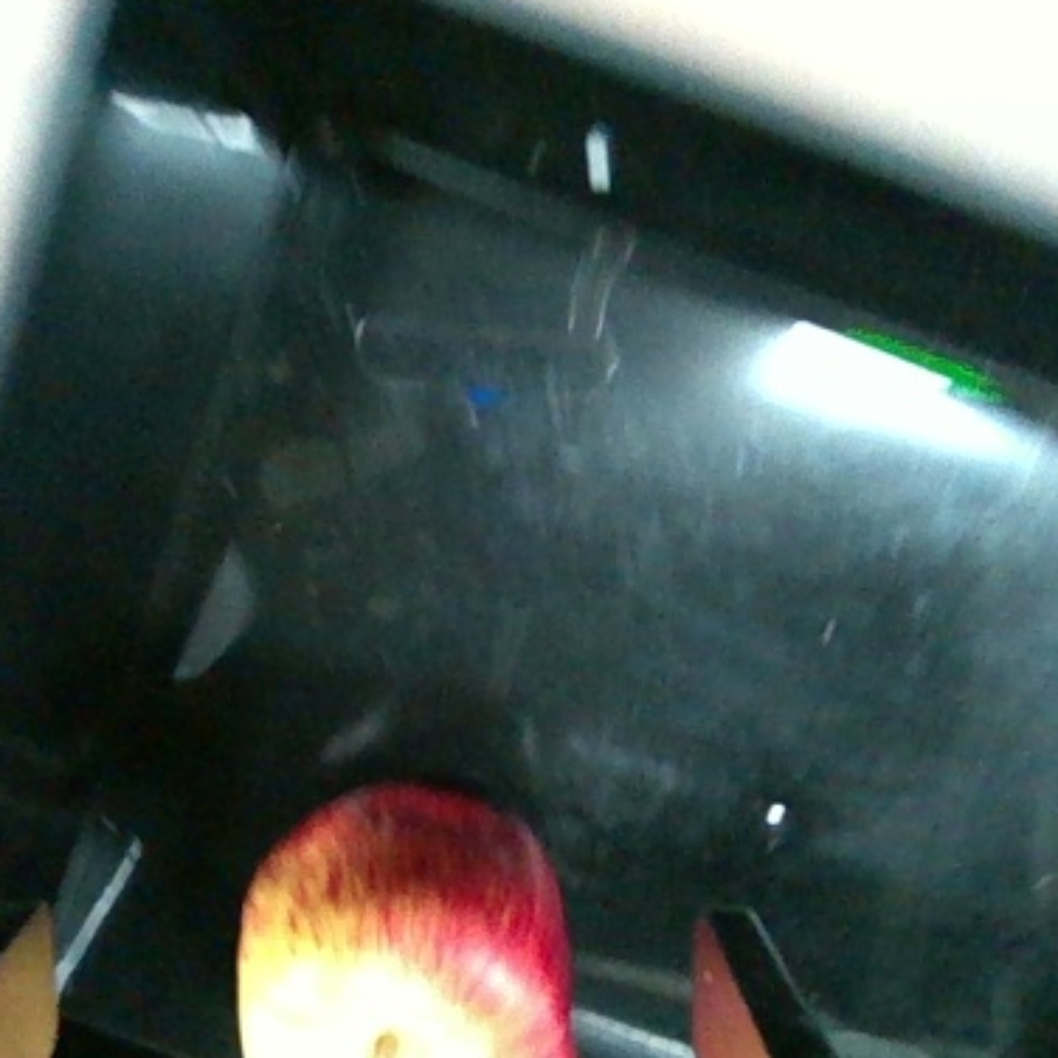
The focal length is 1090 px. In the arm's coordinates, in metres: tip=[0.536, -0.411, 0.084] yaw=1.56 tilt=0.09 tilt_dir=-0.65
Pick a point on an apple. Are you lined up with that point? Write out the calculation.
Apple: at (406, 949)
Spot straight below the gripper: (390, 889)
Error right in the image ≈ 0.003 m
Error up in the image ≈ -0.008 m
Image right, in the arm's axes = (cos(yaw), sin(yaw)) = (cos(1.56), sin(1.56)) = (0.011, 1.000)
Image up, in the arm's axes = (-sin(yaw), cos(yaw)) = (-1.000, 0.011)
Move = error right × image right + error up × image up = 0.003 × (0.011, 1.000) + (-0.008) × (-1.000, 0.011) = (0.008, 0.003) m
Goal = tip + move = (0.536, -0.411) + (0.008, 0.003) = (0.544, -0.408) m
Length of the move = √(0.008² + 0.003²) = 0.009 m
Lined up (within 0.02 m)? 0.009 < 0.02, so yes
